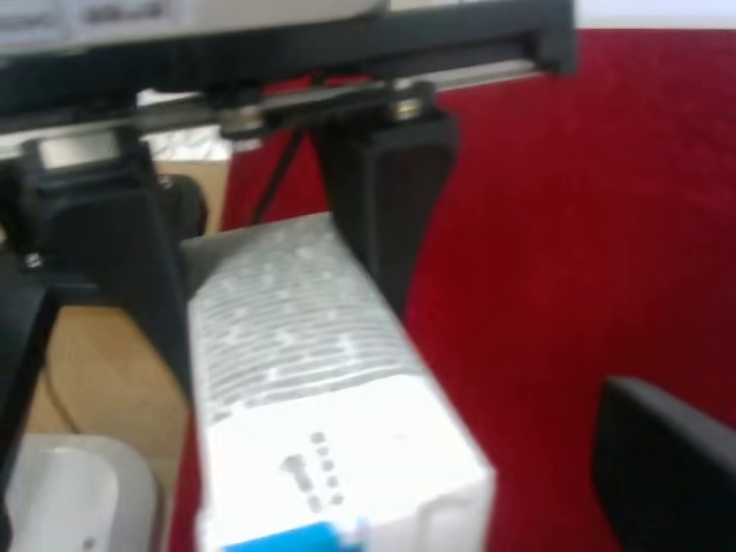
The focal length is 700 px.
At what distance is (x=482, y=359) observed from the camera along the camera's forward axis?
1.493 ft

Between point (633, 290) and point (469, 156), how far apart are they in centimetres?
15.9

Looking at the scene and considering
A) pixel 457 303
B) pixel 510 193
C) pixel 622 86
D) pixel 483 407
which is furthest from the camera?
pixel 622 86

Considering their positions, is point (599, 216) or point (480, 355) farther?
point (599, 216)

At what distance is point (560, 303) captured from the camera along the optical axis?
476 millimetres

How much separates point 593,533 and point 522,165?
271 millimetres

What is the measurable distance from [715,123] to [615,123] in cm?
7.7

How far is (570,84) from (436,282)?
225 mm

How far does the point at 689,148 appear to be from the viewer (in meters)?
0.55

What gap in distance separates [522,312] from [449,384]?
74 mm

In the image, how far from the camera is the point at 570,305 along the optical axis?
47.5cm

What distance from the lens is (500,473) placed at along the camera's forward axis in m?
0.42

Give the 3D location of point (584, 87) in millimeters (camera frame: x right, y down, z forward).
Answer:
(172, -166, 582)

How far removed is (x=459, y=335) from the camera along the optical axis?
1.523 ft

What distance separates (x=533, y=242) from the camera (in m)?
0.50

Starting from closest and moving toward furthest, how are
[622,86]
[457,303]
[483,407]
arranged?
1. [483,407]
2. [457,303]
3. [622,86]

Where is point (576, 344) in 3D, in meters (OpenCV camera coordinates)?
(0.131, 0.035, 0.460)

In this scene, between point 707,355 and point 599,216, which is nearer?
point 707,355

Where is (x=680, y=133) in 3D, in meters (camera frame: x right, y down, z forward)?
(0.237, -0.122, 0.554)

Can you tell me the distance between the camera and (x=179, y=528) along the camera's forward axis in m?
0.40

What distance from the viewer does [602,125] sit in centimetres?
56.0
